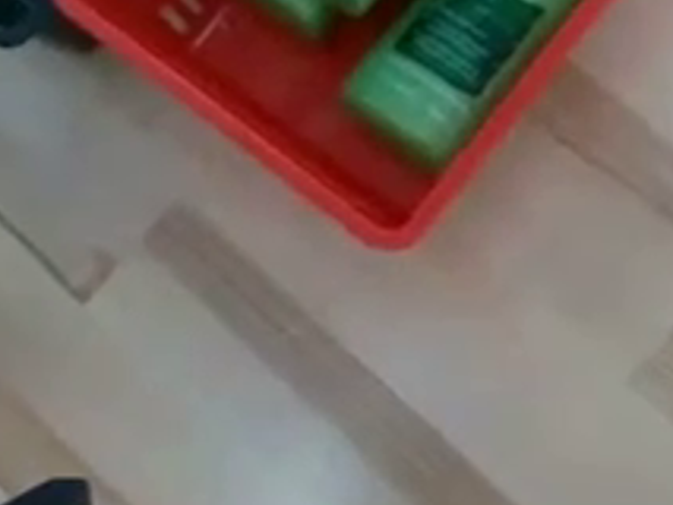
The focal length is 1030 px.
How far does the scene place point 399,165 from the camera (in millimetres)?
291

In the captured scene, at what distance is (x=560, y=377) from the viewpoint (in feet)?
0.909

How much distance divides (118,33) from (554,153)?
12.0cm

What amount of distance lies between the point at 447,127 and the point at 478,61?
0.018m

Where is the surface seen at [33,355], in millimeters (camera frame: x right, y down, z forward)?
(-89, 30, 303)

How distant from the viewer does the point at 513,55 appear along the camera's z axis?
267 millimetres

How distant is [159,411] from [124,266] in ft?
0.144

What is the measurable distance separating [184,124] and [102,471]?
0.104 metres

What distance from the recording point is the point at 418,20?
0.890ft

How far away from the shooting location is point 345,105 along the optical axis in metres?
0.279

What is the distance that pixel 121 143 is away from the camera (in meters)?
0.311

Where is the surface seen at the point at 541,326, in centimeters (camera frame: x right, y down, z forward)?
(5.6, 2.0, 28.1)

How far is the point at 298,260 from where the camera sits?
11.64 inches

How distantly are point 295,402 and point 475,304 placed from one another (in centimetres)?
5.7

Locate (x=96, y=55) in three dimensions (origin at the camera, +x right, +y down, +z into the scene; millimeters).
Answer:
(-72, -59, 318)

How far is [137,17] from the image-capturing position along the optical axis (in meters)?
0.286

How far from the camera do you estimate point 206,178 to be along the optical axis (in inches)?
11.99

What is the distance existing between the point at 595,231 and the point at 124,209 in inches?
5.31
